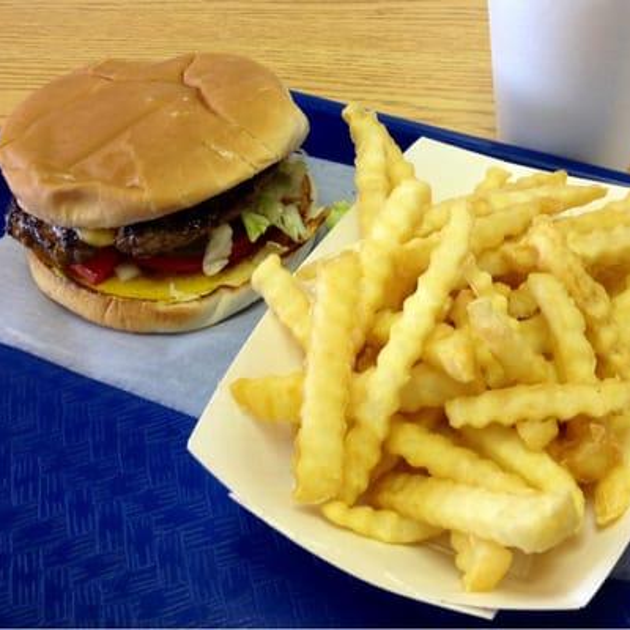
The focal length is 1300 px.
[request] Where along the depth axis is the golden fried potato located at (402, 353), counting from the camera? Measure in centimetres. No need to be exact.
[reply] The camera sees the golden fried potato located at (402, 353) at a depth of 36cm.
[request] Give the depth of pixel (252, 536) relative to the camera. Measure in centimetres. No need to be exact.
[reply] Pixel (252, 536) sits 41cm from the camera.
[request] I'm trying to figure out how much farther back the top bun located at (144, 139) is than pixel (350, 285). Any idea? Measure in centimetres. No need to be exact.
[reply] The additional distance from the camera to the top bun located at (144, 139), beyond pixel (350, 285), is 9cm.
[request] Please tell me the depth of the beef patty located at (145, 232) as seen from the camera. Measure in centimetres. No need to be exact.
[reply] The camera sees the beef patty located at (145, 232) at a depth of 47cm.
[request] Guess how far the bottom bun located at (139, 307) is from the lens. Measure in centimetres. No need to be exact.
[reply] The bottom bun located at (139, 307) has a depth from the camera of 48cm.
